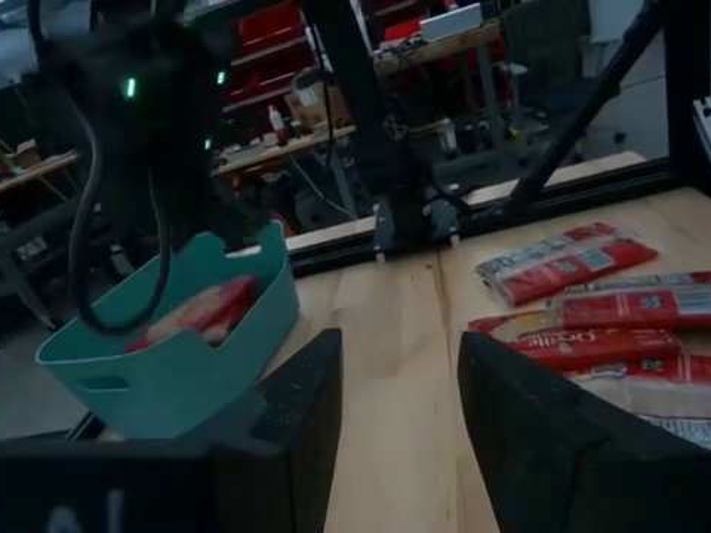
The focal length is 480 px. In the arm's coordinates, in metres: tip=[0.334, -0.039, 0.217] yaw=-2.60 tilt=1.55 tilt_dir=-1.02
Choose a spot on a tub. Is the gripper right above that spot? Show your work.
Tub: pixel (177, 363)
Where the gripper would land: below the picture
Gap right in the picture ≈ -0.213 m
Gap up in the picture ≈ 0.262 m
Picture right, in the arm's axes = (cos(yaw), sin(yaw)) = (cos(-2.60), sin(-2.60)) = (-0.857, -0.516)
Picture up, in the arm's axes = (-sin(yaw), cos(yaw)) = (0.516, -0.857)
Move = gap right × picture right + gap up × picture up = -0.213 × (-0.857, -0.516) + 0.262 × (0.516, -0.857) = (0.318, -0.115) m
New position = tip + move = (0.334, -0.039) + (0.318, -0.115) = (0.652, -0.154) m
Distance to move = √(0.318² + (-0.115)²) = 0.338 m
Lined up (within 0.02 m)? 0.338 ≥ 0.02, so no
